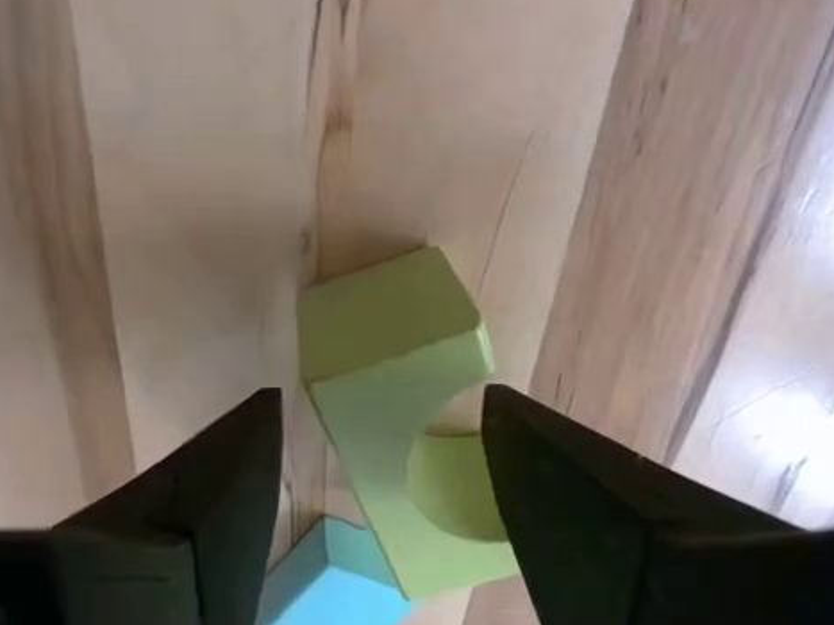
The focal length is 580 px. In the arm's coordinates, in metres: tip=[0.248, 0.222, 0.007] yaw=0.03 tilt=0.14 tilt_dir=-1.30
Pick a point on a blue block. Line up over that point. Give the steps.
Blue block: at (334, 577)
Going straight down, the gripper lands at: (393, 408)
Gap right in the picture ≈ -0.011 m
Gap up in the picture ≈ -0.055 m
Picture right, in the arm's axes = (cos(yaw), sin(yaw)) = (cos(0.03), sin(0.03)) = (1.000, 0.030)
Picture up, in the arm's axes = (-sin(yaw), cos(yaw)) = (-0.030, 1.000)
Move = gap right × picture right + gap up × picture up = -0.011 × (1.000, 0.030) + (-0.055) × (-0.030, 1.000) = (-0.009, -0.055) m
Target = tip + move = (0.248, 0.222) + (-0.009, -0.055) = (0.239, 0.167) m
Length of the move = √((-0.009)² + (-0.055)²) = 0.056 m
Lined up before the move (within 0.02 m)? 0.056 ≥ 0.02, so no
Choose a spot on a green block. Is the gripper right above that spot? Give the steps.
Green block: at (397, 416)
Going straight down, the gripper lands at: (393, 408)
Gap right in the picture ≈ -0.001 m
Gap up in the picture ≈ 0.008 m
Picture right, in the arm's axes = (cos(yaw), sin(yaw)) = (cos(0.03), sin(0.03)) = (1.000, 0.030)
Picture up, in the arm's axes = (-sin(yaw), cos(yaw)) = (-0.030, 1.000)
Move = gap right × picture right + gap up × picture up = -0.001 × (1.000, 0.030) + 0.008 × (-0.030, 1.000) = (-0.001, 0.008) m
Target = tip + move = (0.248, 0.222) + (-0.001, 0.008) = (0.247, 0.230) m
Length of the move = √((-0.001)² + 0.008²) = 0.008 m
Lined up (within 0.02 m)? 0.008 < 0.02, so yes
